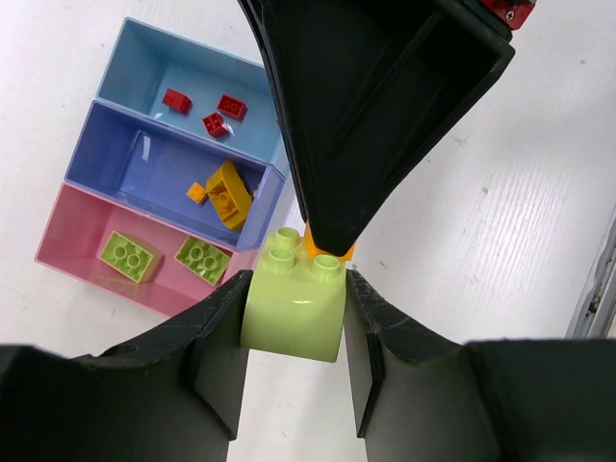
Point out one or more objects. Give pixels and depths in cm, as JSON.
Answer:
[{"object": "bins", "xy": [116, 159], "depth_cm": 36.6}]

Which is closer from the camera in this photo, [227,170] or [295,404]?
[227,170]

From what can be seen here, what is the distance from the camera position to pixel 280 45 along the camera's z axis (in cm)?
9.4

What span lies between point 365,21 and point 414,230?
0.926 ft

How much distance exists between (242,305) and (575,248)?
0.354m

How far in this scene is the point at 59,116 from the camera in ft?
1.291

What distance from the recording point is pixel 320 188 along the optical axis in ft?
0.386

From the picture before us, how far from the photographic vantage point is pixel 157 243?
14.98 inches

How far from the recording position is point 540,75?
351 mm

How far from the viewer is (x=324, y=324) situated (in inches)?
4.61

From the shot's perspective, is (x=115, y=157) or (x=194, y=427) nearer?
(x=194, y=427)

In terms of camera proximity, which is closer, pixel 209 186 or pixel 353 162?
pixel 353 162

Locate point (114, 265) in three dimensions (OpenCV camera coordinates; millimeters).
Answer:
(-190, 28, 362)

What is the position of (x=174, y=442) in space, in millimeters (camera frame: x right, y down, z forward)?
(-25, 37, 68)

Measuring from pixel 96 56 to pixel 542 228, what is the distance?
0.479m

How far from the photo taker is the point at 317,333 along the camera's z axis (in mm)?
117

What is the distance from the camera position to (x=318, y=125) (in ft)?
0.355

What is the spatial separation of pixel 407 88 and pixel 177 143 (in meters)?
0.320
